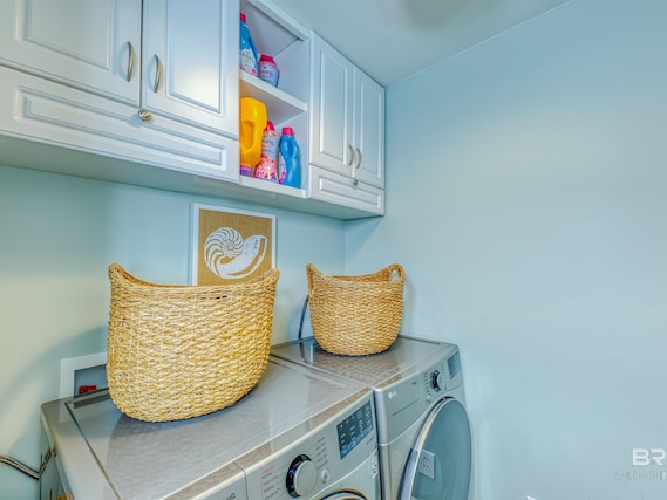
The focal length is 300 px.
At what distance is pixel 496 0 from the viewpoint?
3.82 ft

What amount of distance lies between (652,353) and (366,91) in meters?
1.60

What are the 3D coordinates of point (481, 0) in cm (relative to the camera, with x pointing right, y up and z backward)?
(57, 96, -116)

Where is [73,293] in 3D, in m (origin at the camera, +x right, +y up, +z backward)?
(-0.81, -0.14, -0.95)

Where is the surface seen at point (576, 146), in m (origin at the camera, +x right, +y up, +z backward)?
(0.94, 0.40, -1.16)

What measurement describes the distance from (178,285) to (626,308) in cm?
163

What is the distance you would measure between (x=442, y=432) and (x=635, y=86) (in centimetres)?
143

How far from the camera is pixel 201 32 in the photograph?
3.05 ft

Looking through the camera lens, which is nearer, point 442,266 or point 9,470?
point 9,470

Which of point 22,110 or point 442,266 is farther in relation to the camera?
point 442,266

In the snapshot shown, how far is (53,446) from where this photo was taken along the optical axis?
0.69 meters

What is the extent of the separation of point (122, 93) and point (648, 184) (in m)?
1.65

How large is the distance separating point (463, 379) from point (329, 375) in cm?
73

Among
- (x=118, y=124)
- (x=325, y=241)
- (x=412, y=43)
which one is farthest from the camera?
(x=325, y=241)

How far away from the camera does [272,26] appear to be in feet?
4.07

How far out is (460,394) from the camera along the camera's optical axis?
52.6 inches

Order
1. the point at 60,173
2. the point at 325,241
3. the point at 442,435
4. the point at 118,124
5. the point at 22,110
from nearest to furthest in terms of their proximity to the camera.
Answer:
the point at 22,110
the point at 118,124
the point at 60,173
the point at 442,435
the point at 325,241

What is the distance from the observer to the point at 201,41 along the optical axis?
93 cm

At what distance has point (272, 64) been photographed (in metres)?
1.26

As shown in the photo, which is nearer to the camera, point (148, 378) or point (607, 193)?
point (148, 378)

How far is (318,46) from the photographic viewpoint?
130cm

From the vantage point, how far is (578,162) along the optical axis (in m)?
1.15

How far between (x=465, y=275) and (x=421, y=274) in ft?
0.73
